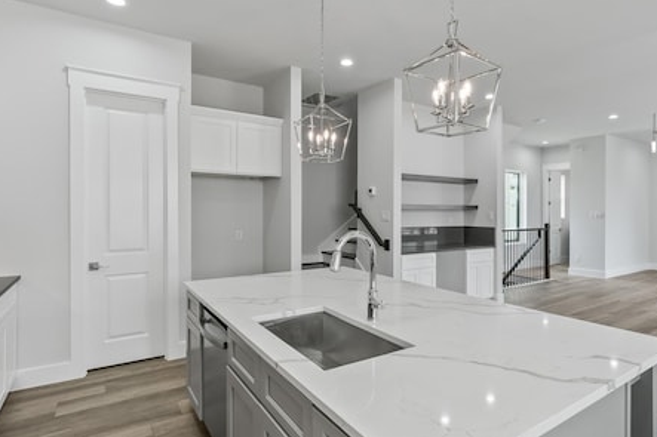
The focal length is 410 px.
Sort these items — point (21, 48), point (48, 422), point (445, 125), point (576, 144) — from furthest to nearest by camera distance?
point (576, 144) → point (21, 48) → point (48, 422) → point (445, 125)

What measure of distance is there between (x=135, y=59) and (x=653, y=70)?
5323 mm

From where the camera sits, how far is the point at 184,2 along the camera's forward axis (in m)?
3.24

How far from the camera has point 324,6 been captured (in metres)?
3.21

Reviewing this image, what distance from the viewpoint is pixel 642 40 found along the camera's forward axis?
345 cm

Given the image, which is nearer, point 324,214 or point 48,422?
point 48,422

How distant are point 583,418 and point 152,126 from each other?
12.7ft

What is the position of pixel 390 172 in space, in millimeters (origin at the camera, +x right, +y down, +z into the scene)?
(782, -559, 4873)

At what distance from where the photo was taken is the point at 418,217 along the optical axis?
20.1 ft

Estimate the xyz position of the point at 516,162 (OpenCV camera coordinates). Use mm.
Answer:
(4383, -1304, 8956)

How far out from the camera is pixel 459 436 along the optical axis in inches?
35.1

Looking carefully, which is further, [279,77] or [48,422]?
[279,77]

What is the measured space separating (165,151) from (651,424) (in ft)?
12.8

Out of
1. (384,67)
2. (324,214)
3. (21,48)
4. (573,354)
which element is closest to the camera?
(573,354)

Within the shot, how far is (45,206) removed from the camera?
3.45m

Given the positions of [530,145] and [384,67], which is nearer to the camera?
[384,67]

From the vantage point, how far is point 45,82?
11.3ft

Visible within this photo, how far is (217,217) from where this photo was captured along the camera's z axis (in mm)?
4793

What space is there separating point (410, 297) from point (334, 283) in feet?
1.95

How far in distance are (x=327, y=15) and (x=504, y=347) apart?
2956 millimetres

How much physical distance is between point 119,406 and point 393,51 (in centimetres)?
381

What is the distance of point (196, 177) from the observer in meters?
4.64

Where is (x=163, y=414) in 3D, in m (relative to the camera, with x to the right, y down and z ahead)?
(-1.10, 1.33, 2.90)
